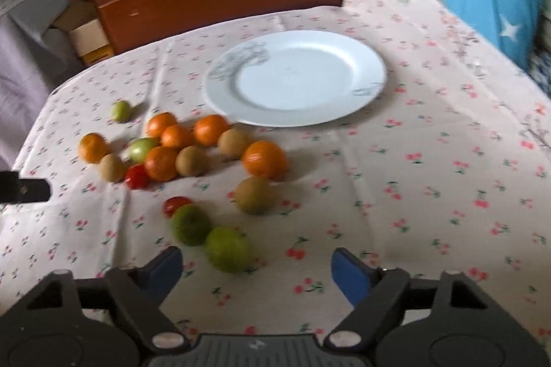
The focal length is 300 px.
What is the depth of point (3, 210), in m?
0.290
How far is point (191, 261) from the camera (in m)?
0.212
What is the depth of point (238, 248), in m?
0.188
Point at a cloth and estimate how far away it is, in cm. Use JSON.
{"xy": [454, 171], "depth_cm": 21.5}
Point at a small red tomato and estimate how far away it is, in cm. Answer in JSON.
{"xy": [137, 178], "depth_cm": 25.8}
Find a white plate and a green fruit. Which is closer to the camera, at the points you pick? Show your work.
White plate: at (295, 78), depth: about 33.0 cm
Green fruit: at (227, 248), depth: about 18.7 cm
Depths: 18.7 < 33.0
Answer: green fruit
